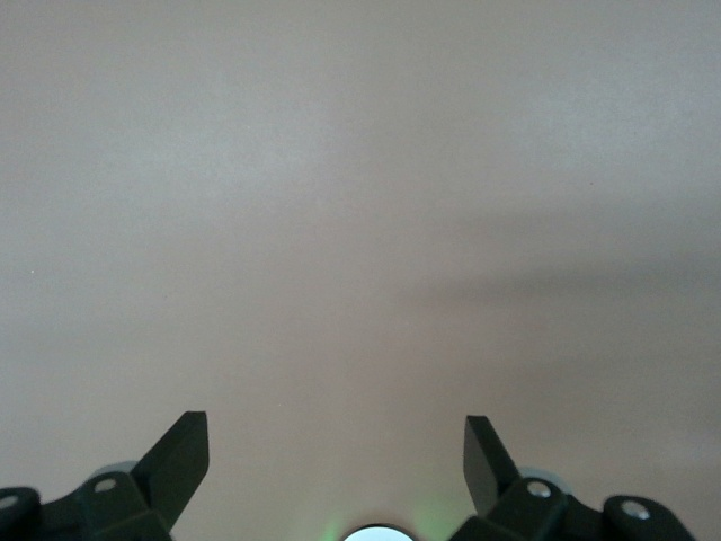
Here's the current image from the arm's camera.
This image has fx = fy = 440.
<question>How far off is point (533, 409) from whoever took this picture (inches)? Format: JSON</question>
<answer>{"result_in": 25.7}</answer>
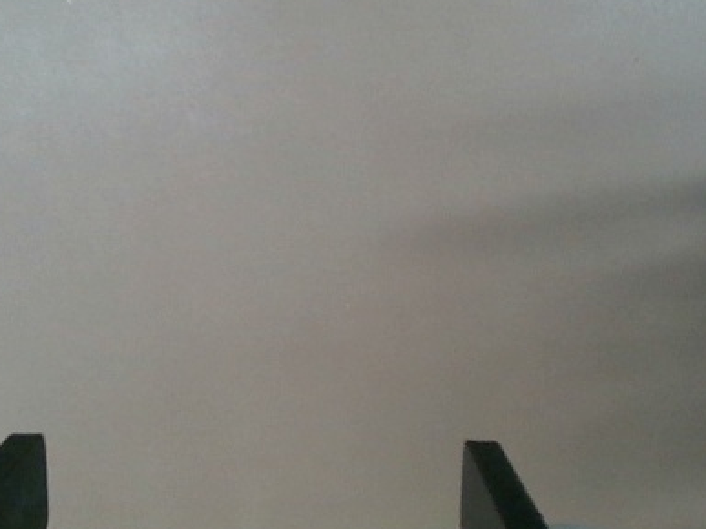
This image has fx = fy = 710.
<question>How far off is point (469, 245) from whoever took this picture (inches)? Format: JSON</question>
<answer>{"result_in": 24.3}</answer>
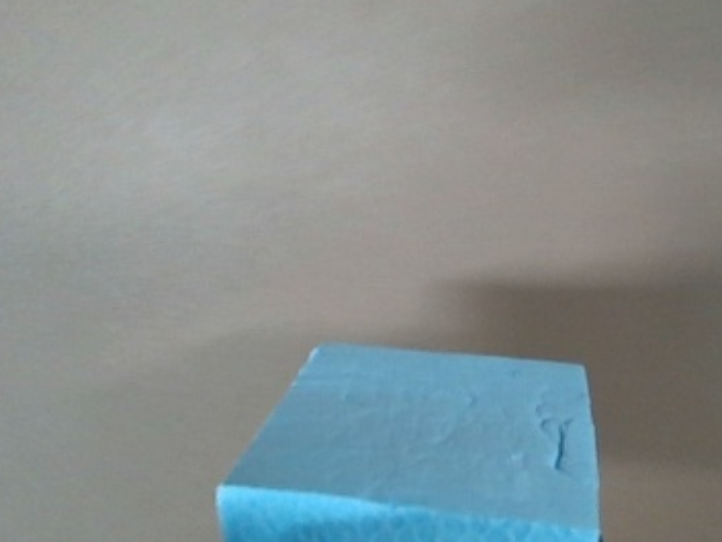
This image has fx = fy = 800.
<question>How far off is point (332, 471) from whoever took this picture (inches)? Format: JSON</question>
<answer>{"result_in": 5.3}</answer>
